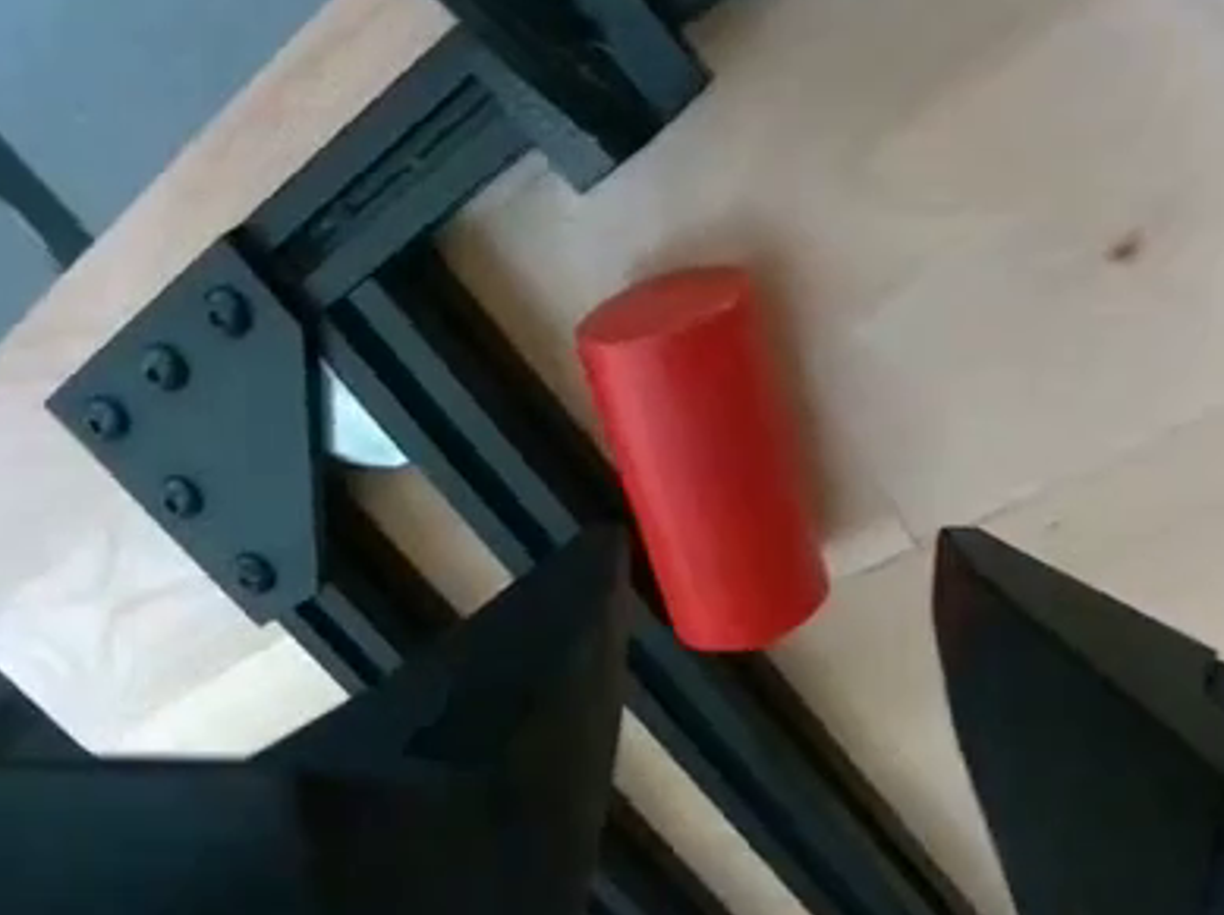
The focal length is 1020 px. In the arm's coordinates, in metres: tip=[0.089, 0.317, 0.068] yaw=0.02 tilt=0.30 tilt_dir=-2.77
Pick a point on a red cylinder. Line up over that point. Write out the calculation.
Red cylinder: at (671, 344)
Spot straight below the gripper: (837, 326)
Error right in the image ≈ -0.022 m
Error up in the image ≈ 0.004 m
Image right, in the arm's axes = (cos(yaw), sin(yaw)) = (cos(0.02), sin(0.02)) = (1.000, 0.020)
Image up, in the arm's axes = (-sin(yaw), cos(yaw)) = (-0.020, 1.000)
Move = error right × image right + error up × image up = -0.022 × (1.000, 0.020) + 0.004 × (-0.020, 1.000) = (-0.022, 0.004) m
Target = tip + move = (0.089, 0.317) + (-0.022, 0.004) = (0.067, 0.321) m
Distance to move = √((-0.022)² + 0.004²) = 0.022 m
Lined up to begin with (within 0.02 m)? 0.022 ≥ 0.02, so no
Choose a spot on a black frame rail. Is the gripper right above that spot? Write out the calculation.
Black frame rail: at (561, 73)
Spot straight below the gripper: (837, 326)
Error right in the image ≈ -0.035 m
Error up in the image ≈ 0.045 m
Image right, in the arm's axes = (cos(yaw), sin(yaw)) = (cos(0.02), sin(0.02)) = (1.000, 0.020)
Image up, in the arm's axes = (-sin(yaw), cos(yaw)) = (-0.020, 1.000)
Move = error right × image right + error up × image up = -0.035 × (1.000, 0.020) + 0.045 × (-0.020, 1.000) = (-0.036, 0.044) m
Target = tip + move = (0.089, 0.317) + (-0.036, 0.044) = (0.053, 0.361) m
Distance to move = √((-0.036)² + 0.044²) = 0.057 m
Lined up (within 0.02 m)? 0.057 ≥ 0.02, so no
